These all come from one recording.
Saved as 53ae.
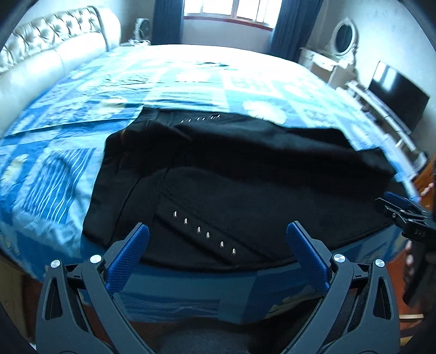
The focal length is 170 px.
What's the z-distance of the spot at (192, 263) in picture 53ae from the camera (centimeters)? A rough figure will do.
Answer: 16 cm
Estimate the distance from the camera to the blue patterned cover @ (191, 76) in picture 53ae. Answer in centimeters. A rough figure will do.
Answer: 53 cm
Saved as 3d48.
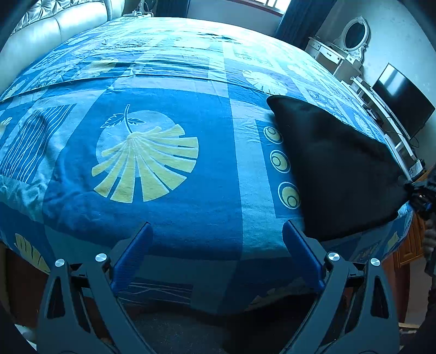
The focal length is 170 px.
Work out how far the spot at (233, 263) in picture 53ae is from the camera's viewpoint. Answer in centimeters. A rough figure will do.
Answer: 17 cm
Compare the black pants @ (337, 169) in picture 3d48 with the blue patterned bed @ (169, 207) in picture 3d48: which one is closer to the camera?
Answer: The blue patterned bed
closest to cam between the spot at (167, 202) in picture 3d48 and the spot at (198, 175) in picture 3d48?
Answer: The spot at (167, 202) in picture 3d48
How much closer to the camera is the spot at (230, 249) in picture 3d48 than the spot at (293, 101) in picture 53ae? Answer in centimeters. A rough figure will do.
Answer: 36 cm
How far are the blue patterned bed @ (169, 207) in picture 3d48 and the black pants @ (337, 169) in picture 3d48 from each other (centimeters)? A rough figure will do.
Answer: 21 cm
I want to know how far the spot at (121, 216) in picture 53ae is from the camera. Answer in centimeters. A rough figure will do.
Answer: 17 cm
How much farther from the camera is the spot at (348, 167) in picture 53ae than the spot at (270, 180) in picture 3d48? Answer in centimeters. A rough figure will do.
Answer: 8 cm
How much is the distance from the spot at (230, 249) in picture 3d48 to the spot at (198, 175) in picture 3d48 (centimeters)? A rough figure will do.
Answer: 8 cm
